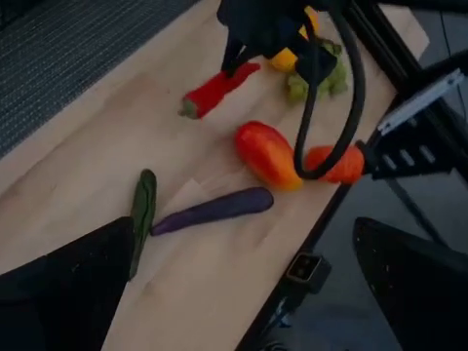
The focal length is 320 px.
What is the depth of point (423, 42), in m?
0.698
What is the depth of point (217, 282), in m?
0.419
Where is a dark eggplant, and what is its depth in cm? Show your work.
Location: (248, 201)
Opposite edges: (160, 221), (272, 196)
Span in the image = √((272 - 160)² + (221 - 196)²) = 115 px
Actual span ≈ 15.1 cm
Distance from the camera = focal length · actual span / span in the image = 320 · 15.1 / 115 = 42.0 cm
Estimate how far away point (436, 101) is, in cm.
64.0
